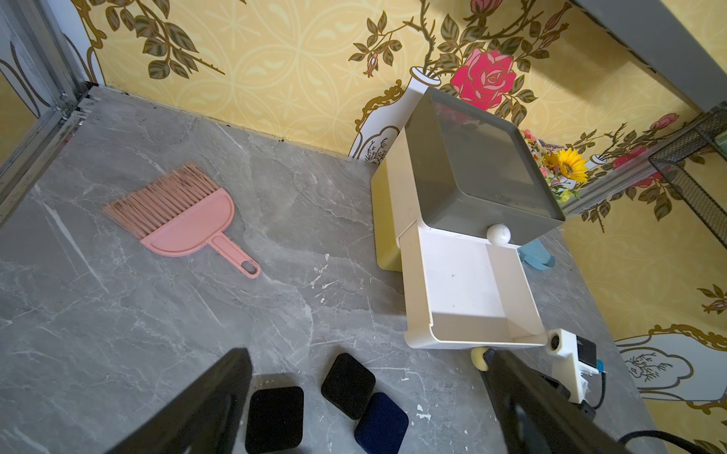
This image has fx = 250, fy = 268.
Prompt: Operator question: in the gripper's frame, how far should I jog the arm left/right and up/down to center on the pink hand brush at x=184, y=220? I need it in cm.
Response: 25 cm to the left; 7 cm down

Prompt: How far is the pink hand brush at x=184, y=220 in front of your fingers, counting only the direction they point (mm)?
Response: Around 250 mm

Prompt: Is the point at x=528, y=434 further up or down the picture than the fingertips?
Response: Down

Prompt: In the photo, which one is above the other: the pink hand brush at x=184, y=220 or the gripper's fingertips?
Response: The pink hand brush at x=184, y=220

